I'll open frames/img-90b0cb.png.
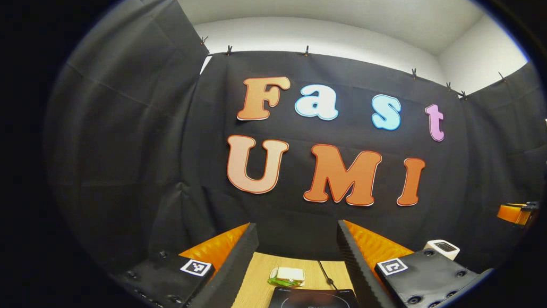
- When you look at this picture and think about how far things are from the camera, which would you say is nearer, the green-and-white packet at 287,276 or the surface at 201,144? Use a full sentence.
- Of the two, the green-and-white packet at 287,276 and the surface at 201,144, the one nearest the camera is the green-and-white packet at 287,276.
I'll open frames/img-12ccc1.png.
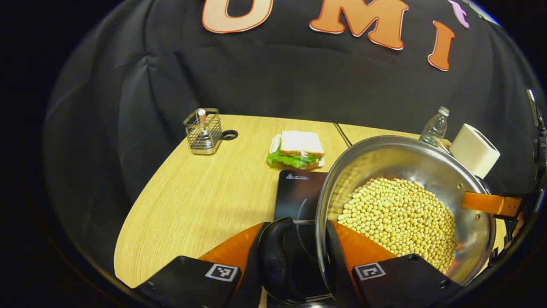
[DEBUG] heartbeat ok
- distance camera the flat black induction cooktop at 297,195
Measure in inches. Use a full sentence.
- The distance from the camera to the flat black induction cooktop at 297,195 is 11.1 inches.
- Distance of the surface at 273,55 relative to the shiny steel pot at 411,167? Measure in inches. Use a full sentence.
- As the crow flies, the shiny steel pot at 411,167 to the surface at 273,55 is 21.9 inches.
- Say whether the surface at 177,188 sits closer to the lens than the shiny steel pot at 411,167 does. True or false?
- False.
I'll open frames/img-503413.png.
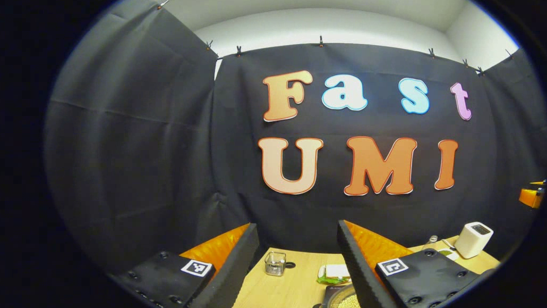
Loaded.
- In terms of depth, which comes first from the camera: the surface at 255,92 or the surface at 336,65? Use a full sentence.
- Of the surface at 336,65 and the surface at 255,92, the one nearer the lens is the surface at 336,65.
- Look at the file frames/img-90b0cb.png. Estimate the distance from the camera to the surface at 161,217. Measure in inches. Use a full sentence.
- The estimated depth of the surface at 161,217 from the camera is 27.5 inches.
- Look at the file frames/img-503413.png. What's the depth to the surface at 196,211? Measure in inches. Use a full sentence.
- From the lens, the surface at 196,211 is about 29.8 inches away.
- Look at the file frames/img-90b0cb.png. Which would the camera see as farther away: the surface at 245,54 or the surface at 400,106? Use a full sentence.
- Measured from the camera, the farther of the surface at 245,54 and the surface at 400,106 is the surface at 245,54.
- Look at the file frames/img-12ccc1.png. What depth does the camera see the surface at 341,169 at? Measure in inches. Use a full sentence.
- Judging by eye, the surface at 341,169 is 6.5 inches from the camera.
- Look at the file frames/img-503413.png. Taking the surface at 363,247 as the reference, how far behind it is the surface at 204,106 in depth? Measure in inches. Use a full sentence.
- The surface at 204,106 is farther from the camera than the surface at 363,247 by 32.2 inches.
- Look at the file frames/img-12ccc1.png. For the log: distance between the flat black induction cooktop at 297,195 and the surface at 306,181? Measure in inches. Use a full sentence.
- The estimated distance from the surface at 306,181 to the flat black induction cooktop at 297,195 is 1.8 inches.
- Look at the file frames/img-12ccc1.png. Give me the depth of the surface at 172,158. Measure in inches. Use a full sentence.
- Judging by eye, the surface at 172,158 is 16.3 inches from the camera.
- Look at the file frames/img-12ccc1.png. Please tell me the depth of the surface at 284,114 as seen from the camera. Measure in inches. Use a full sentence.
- From where the picture was taken, the surface at 284,114 is about 26.1 inches away.
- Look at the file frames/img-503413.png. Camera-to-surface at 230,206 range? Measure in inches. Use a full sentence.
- The estimated depth of the surface at 230,206 from the camera is 37.0 inches.
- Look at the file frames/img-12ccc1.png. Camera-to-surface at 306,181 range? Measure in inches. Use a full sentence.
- The surface at 306,181 appears at a camera distance of 12.3 inches.
